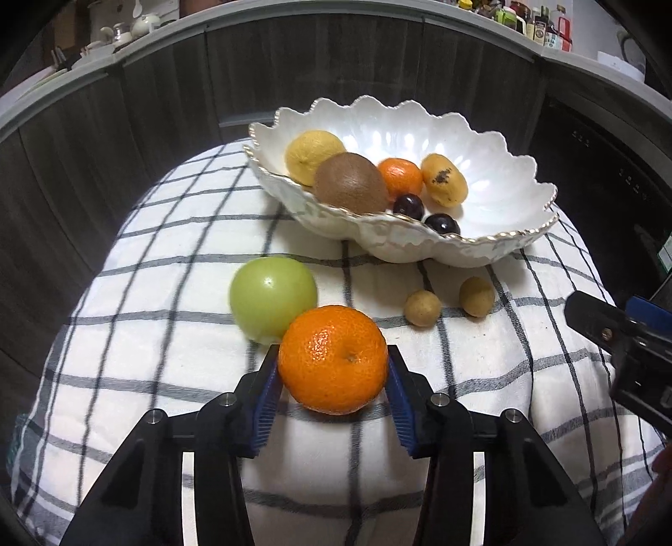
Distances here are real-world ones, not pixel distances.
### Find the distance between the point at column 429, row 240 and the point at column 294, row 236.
roughly 11.8 cm

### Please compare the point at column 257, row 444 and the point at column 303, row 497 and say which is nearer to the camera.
the point at column 257, row 444

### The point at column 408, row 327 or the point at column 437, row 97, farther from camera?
the point at column 437, row 97

